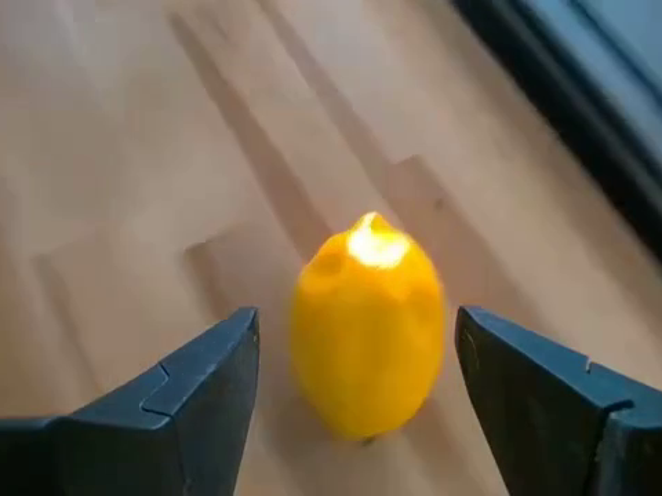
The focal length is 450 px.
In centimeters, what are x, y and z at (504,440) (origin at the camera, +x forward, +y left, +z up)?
(8.5, -3.3, -3.6)

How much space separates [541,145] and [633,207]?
0.162 ft

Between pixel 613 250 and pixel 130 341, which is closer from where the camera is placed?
pixel 130 341

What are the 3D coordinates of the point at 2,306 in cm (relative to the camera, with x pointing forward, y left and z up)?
(15.9, 11.9, -2.1)

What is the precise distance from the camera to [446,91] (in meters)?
0.220

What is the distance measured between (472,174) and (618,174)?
0.067 meters

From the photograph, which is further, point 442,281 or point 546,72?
point 546,72

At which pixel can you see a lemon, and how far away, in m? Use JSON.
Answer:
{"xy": [367, 324], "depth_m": 0.132}

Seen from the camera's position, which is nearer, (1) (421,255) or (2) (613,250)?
(1) (421,255)

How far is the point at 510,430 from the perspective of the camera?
82 mm

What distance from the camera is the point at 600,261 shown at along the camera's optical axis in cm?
20.0

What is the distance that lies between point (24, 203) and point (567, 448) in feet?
0.637

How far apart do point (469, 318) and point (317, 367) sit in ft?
0.178

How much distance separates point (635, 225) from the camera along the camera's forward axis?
0.206m

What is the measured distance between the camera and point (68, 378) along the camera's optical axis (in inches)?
6.07

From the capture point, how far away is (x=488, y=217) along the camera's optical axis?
19.9 centimetres

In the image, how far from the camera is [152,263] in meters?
0.172

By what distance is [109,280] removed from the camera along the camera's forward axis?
16.8 centimetres
